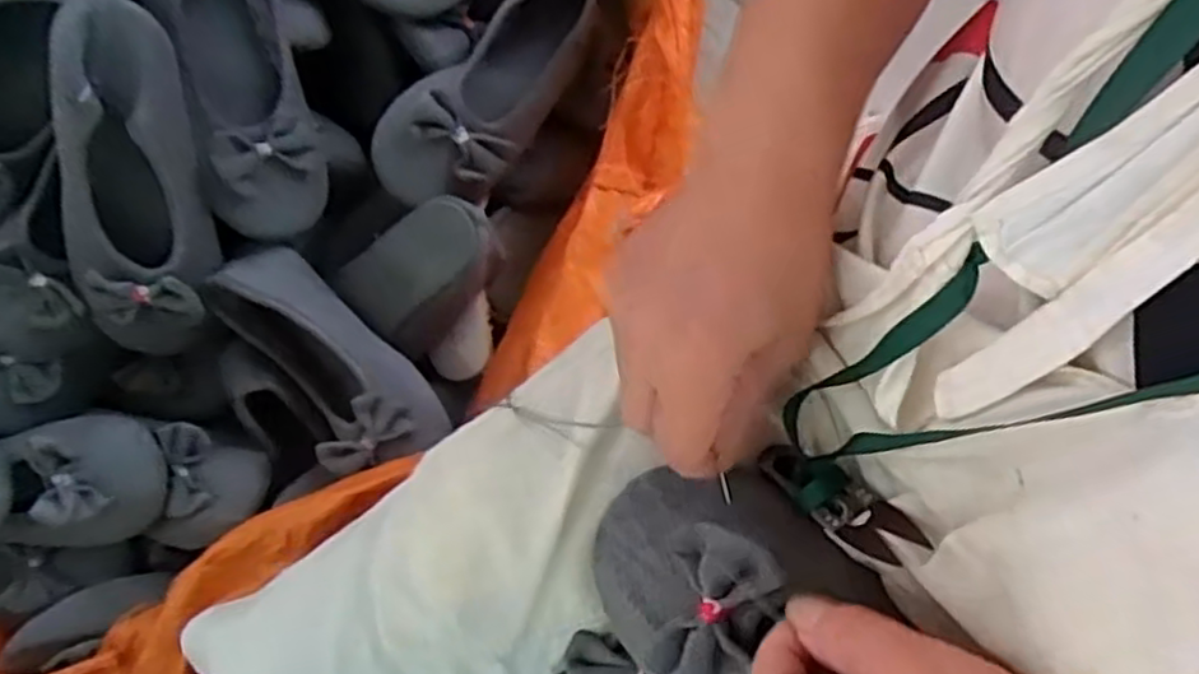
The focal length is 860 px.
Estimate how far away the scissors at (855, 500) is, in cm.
34.9
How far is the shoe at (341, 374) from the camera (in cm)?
66.0
